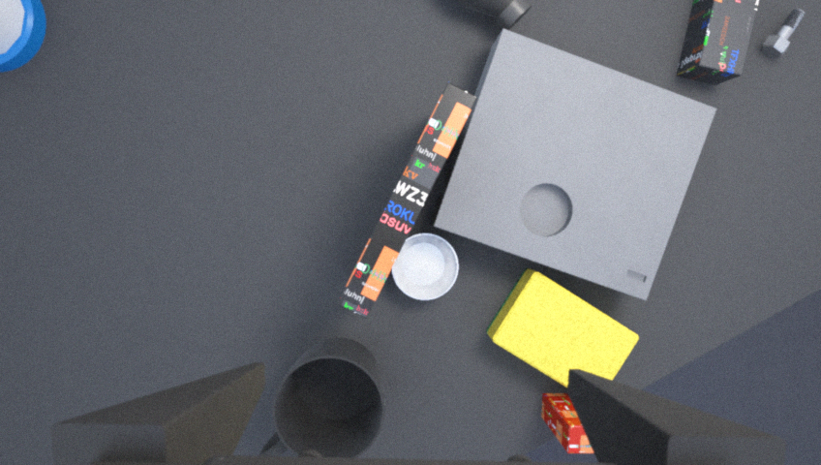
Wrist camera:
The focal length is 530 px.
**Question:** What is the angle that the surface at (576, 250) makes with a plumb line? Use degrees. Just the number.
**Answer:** 90

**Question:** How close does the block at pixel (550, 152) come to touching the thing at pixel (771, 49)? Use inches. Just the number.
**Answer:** 3.7

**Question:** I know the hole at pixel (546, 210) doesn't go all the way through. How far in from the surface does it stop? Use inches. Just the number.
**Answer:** 0.4

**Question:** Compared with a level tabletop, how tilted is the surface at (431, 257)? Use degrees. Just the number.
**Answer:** 0

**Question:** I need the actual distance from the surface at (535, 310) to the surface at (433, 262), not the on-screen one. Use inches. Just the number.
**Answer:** 4.1

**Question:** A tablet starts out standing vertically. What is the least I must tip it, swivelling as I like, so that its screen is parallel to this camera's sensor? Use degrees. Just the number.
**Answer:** 86

